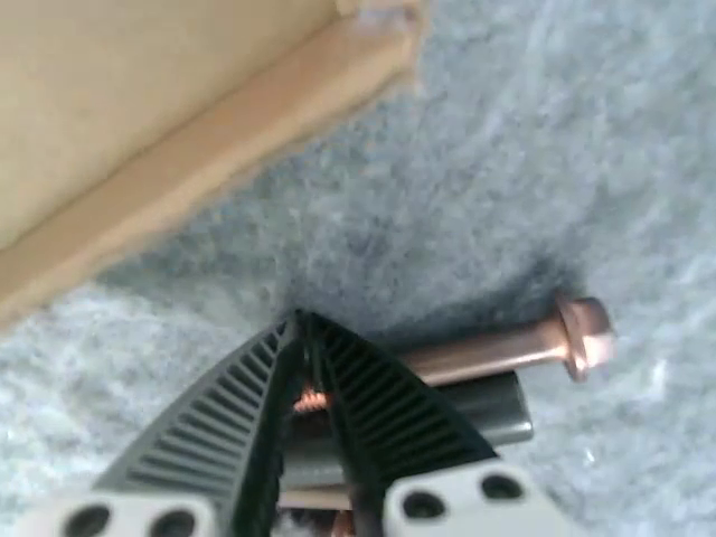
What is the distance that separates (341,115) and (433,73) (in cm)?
1.6

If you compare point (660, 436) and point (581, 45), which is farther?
point (660, 436)

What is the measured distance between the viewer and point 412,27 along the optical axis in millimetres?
76

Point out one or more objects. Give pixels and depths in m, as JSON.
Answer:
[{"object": "loose sleeve", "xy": [476, 412], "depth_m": 0.107}, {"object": "bolt", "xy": [492, 350], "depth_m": 0.106}]

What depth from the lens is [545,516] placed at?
0.070 metres

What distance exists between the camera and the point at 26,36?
73 mm

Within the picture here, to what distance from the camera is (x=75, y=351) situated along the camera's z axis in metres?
0.104

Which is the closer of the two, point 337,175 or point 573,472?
point 337,175

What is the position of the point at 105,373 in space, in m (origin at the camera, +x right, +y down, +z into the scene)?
(-0.054, 0.022, 0.108)

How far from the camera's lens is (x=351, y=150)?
85mm

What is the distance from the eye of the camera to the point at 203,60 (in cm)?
7.7

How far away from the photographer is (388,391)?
3.87 inches

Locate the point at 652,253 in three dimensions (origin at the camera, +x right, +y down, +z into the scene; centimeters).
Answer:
(5.8, -0.3, 9.9)

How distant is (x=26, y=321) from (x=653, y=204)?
0.401ft

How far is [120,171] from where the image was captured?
0.086 m

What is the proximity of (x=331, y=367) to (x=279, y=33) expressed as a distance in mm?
62

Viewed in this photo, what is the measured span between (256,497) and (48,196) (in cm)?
6.2
